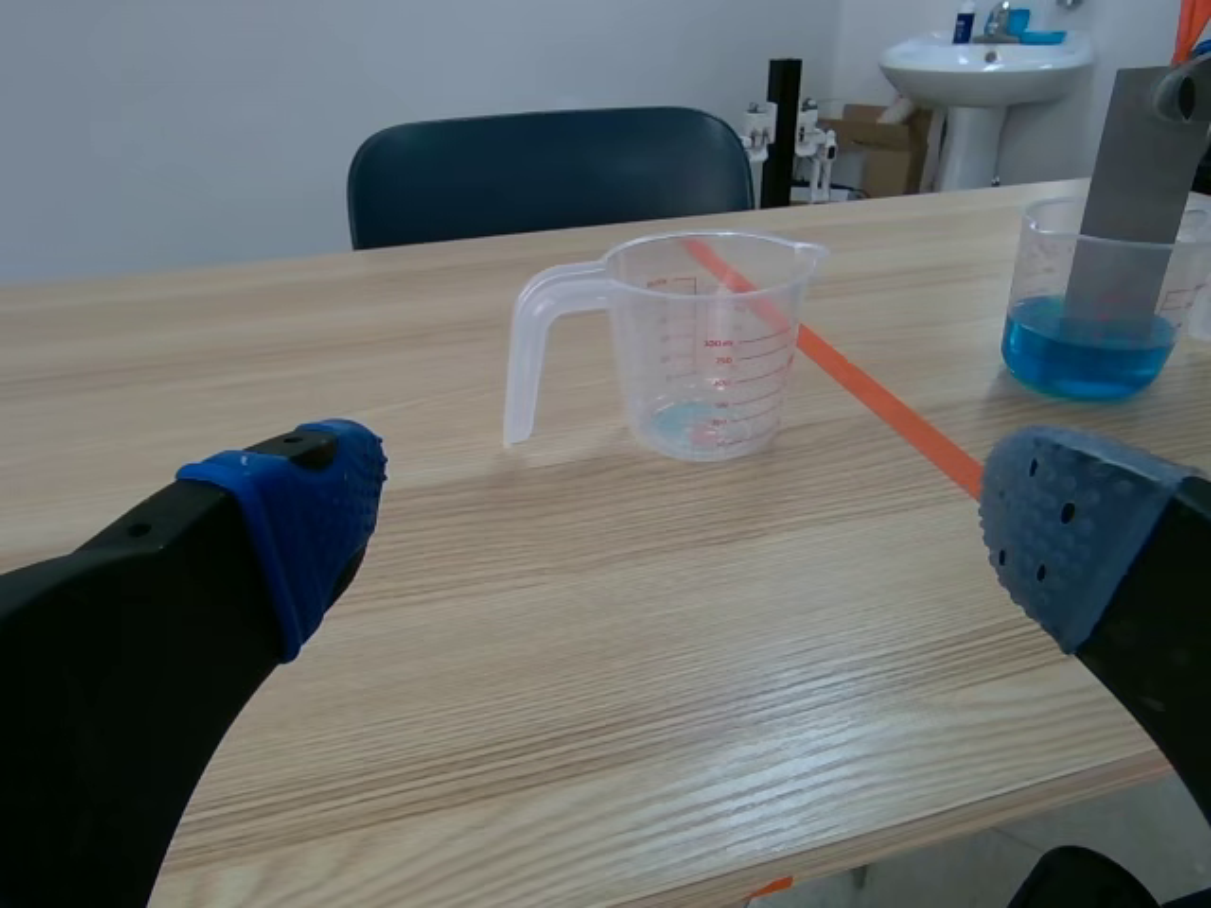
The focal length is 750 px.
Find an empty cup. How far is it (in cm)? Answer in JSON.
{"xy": [710, 349], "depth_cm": 30.1}
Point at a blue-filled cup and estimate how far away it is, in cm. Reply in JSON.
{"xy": [1079, 358], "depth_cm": 37.0}
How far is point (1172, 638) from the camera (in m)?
0.079
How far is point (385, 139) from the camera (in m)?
0.755
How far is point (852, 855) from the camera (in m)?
0.190
